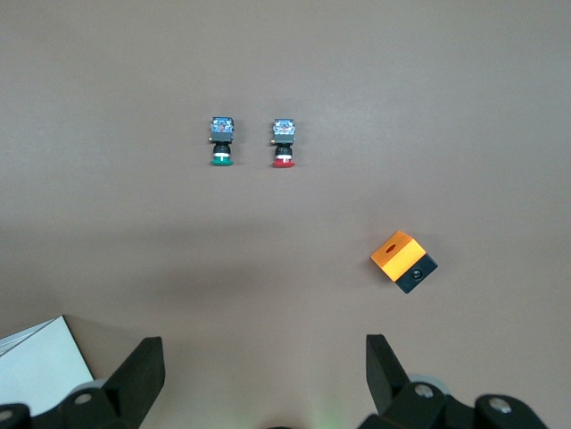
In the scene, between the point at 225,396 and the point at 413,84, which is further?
the point at 225,396

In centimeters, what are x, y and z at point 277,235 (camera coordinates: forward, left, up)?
(63.7, 1.8, -3.6)

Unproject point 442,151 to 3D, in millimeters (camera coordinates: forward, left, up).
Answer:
(616, -279, 115)

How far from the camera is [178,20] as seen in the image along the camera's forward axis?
578mm

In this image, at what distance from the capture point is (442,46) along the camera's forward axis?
0.588m

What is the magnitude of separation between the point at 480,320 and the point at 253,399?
0.474 metres

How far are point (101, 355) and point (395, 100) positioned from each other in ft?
2.399

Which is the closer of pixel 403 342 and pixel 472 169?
pixel 472 169

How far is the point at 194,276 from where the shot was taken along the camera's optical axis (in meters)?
0.647

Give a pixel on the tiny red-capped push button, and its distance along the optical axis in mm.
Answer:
(285, 143), 592 mm

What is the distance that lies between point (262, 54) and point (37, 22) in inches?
15.00

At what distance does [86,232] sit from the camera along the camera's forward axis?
0.632 metres

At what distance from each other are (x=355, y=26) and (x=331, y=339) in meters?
0.568

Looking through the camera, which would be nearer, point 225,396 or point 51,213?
point 51,213

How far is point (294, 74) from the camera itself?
59.4 centimetres

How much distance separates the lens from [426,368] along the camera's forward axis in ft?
2.235

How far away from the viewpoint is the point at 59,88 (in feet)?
1.947

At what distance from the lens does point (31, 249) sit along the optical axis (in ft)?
2.083
